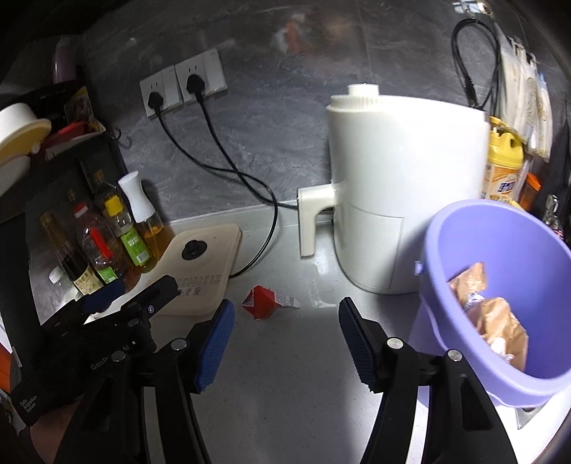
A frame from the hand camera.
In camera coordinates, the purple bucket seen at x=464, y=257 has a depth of 0.18 metres.
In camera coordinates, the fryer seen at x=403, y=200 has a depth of 0.19 metres.
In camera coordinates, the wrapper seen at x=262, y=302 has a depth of 0.29 metres.
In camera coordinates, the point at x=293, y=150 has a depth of 0.39 metres.
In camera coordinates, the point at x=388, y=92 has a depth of 0.30 metres.
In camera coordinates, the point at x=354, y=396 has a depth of 0.19 metres.
